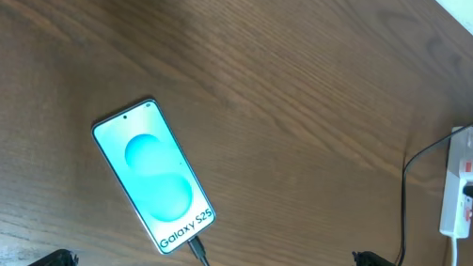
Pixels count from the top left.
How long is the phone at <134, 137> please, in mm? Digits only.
144
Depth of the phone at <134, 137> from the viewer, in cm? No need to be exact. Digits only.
29
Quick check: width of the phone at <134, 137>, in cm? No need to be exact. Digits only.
7
